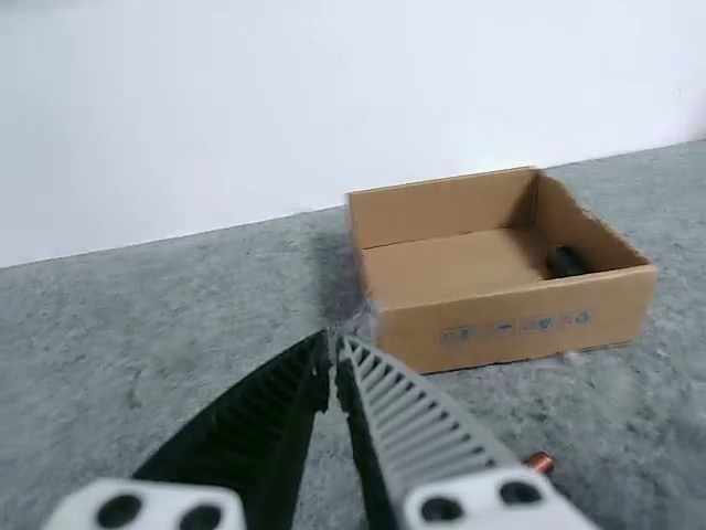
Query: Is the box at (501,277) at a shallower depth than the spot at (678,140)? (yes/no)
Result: yes
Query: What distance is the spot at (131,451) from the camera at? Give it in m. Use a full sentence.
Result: Along the camera's viewing axis, the spot at (131,451) is 0.261m out.
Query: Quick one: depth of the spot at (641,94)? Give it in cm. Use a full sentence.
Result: In this image, the depth of the spot at (641,94) is roughly 48.4cm.
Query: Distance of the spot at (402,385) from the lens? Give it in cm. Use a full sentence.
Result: Measured from the camera, the spot at (402,385) is 10.7cm away.
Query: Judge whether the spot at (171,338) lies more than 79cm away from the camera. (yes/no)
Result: no
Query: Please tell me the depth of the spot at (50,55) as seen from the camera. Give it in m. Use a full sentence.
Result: Measured from the camera, the spot at (50,55) is 0.375m away.
